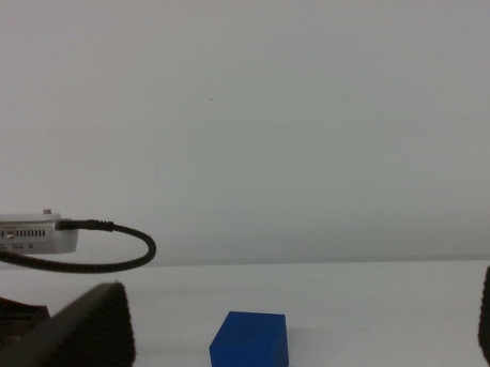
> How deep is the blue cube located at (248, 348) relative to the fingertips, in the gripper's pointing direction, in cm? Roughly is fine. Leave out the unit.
21
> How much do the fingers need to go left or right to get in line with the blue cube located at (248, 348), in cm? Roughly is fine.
left: 4
